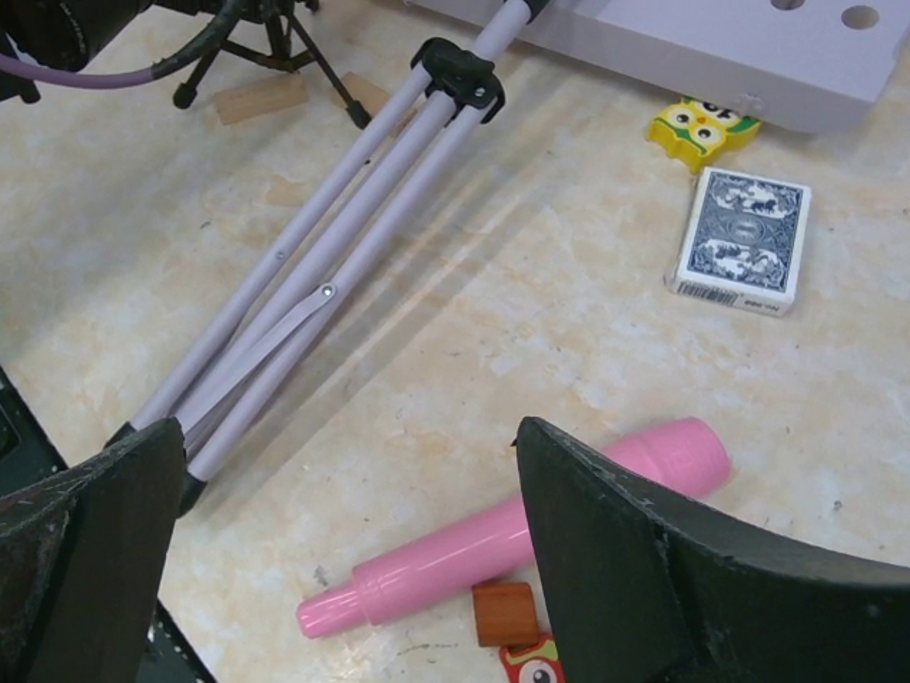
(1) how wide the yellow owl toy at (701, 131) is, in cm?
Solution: 6.0cm.
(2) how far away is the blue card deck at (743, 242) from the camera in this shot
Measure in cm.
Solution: 37.9cm.
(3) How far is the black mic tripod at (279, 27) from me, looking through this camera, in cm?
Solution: 47.8cm.
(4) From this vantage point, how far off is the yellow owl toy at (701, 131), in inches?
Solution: 16.5in.
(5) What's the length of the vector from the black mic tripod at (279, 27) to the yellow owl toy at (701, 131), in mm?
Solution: 319mm.
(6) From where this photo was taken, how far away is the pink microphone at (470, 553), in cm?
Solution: 31.5cm.
